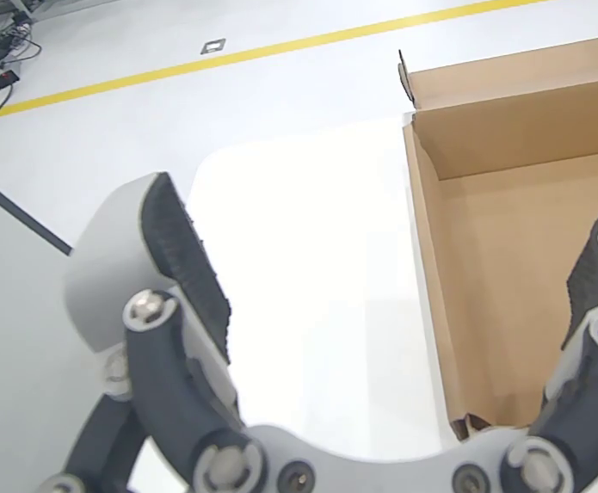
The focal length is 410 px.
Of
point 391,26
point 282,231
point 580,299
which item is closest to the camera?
point 580,299

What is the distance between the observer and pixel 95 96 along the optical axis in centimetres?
232.2

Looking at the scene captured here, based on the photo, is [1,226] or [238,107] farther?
[238,107]

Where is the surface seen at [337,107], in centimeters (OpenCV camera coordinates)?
(15.0, -56.6, 163.6)

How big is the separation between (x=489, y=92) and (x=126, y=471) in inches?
13.39

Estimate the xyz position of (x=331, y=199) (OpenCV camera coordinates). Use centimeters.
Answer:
(3.0, -4.4, 38.5)

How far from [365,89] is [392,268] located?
4.920 feet

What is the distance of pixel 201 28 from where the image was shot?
2412mm

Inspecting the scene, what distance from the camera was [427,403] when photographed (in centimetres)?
26.1

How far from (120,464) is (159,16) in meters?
3.148

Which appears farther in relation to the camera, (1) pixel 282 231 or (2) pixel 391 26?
(2) pixel 391 26

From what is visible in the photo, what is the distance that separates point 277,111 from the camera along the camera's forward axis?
1.747 meters

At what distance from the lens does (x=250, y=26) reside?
225.3 centimetres

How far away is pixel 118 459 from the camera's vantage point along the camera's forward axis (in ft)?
0.290

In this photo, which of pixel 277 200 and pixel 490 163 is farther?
pixel 277 200

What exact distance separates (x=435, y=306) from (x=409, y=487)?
0.524 feet

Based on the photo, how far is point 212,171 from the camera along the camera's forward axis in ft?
1.484

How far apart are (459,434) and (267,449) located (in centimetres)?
15.2

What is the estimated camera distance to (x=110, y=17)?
2955mm

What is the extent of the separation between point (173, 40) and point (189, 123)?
89.1 cm

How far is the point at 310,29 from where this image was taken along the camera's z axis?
6.721 feet

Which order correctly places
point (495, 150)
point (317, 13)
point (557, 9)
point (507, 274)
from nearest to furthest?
point (507, 274)
point (495, 150)
point (557, 9)
point (317, 13)

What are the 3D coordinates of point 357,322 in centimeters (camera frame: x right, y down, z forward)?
(4.3, 5.6, 30.9)
